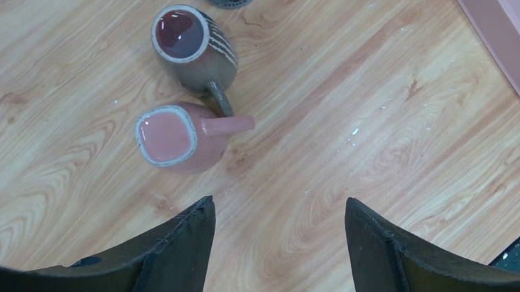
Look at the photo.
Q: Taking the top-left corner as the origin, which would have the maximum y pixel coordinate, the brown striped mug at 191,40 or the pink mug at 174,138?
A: the pink mug
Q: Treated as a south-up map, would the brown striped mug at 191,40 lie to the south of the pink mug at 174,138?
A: yes
